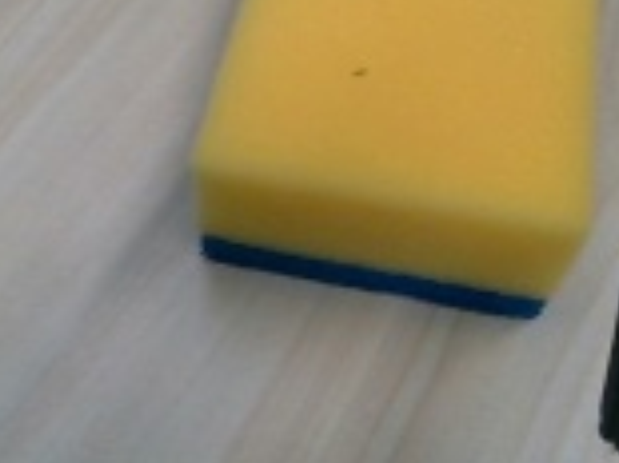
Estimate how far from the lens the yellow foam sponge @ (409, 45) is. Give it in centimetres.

Approximately 16.9 centimetres.

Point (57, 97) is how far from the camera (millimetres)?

Approximately 203 millimetres.

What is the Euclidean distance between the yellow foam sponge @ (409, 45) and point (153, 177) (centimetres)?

Approximately 6.2 centimetres.

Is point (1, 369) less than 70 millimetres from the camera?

Nope.

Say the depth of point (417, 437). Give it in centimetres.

Approximately 16.4 centimetres.

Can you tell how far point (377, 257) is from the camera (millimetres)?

Approximately 166 millimetres.

